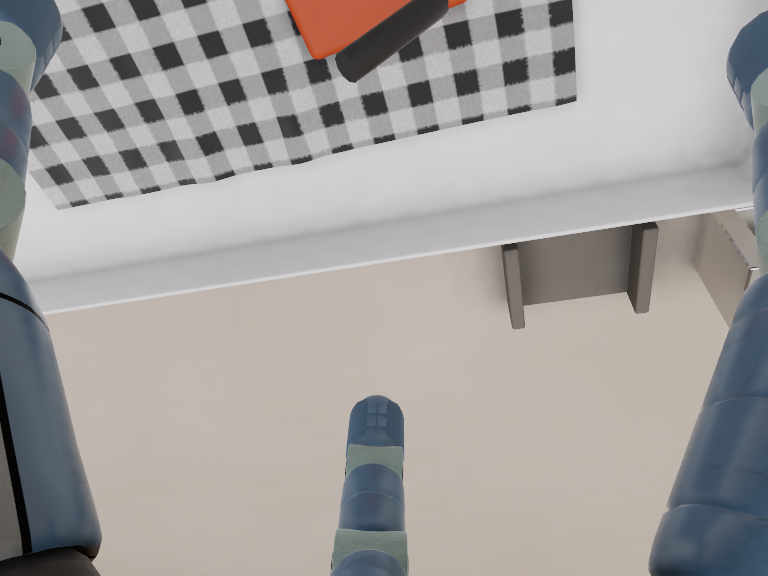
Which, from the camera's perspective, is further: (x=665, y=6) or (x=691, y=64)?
(x=691, y=64)

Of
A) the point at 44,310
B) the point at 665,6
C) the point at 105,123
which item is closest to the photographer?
the point at 665,6

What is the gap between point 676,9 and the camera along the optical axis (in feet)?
0.991

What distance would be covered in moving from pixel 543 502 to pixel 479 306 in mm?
349

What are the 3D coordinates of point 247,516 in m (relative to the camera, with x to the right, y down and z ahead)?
(-0.178, 0.298, 0.736)

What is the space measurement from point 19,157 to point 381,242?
305 mm

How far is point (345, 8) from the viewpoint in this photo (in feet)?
0.939

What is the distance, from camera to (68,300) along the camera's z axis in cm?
41.6

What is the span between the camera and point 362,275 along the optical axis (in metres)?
0.444

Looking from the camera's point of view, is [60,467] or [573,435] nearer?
[60,467]

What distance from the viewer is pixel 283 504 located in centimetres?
71.0

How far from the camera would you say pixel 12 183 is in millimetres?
71

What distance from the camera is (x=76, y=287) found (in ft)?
1.398

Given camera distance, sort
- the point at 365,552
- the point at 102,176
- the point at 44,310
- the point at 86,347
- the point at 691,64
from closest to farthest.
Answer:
the point at 365,552
the point at 691,64
the point at 102,176
the point at 44,310
the point at 86,347

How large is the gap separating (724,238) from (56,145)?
17.24 inches

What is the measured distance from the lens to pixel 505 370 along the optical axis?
0.517 m

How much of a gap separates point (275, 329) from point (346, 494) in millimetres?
347

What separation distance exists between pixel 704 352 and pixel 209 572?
0.768 meters

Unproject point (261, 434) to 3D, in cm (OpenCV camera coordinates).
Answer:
(-13.1, 15.7, 60.3)

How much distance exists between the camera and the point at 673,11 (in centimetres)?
30.3

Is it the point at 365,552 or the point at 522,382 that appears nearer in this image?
the point at 365,552

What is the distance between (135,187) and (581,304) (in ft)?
1.139

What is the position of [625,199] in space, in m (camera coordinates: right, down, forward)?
(0.153, -0.056, 0.356)
